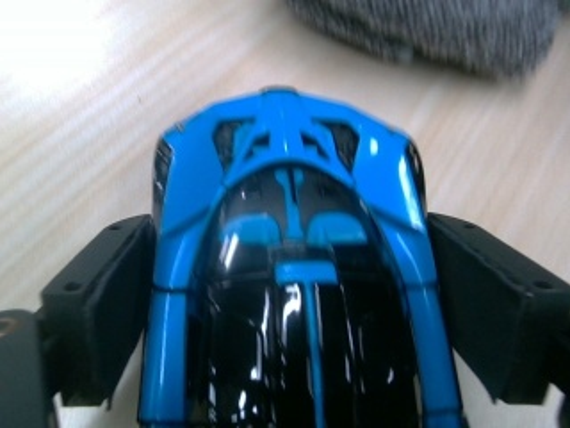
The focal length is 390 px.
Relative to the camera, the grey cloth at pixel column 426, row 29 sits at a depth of 13.5 centimetres.
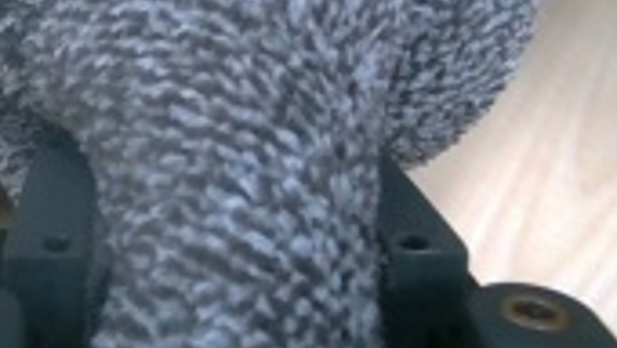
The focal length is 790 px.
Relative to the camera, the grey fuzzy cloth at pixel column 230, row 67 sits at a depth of 6.7 centimetres.
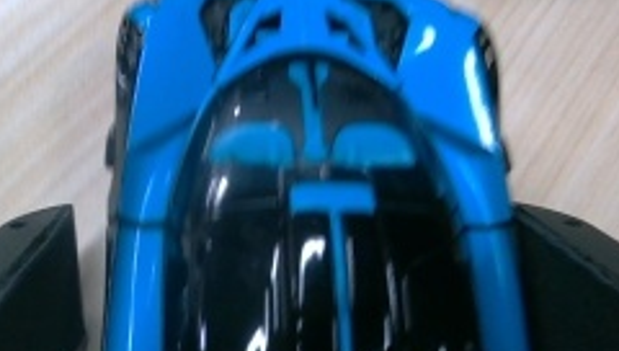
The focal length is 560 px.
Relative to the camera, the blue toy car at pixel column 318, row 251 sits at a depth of 7.4 centimetres.
